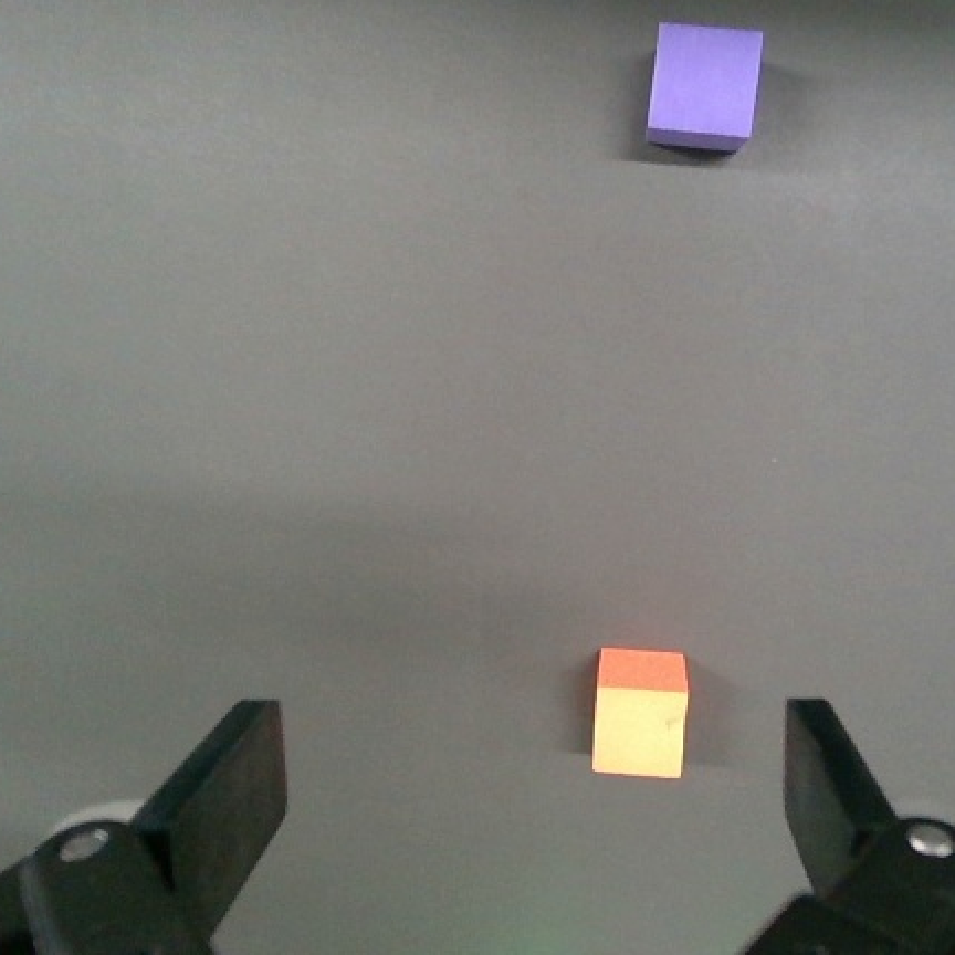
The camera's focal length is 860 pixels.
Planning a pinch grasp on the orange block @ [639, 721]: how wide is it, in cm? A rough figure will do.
6

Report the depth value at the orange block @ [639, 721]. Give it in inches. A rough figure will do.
22

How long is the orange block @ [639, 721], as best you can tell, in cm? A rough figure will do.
9

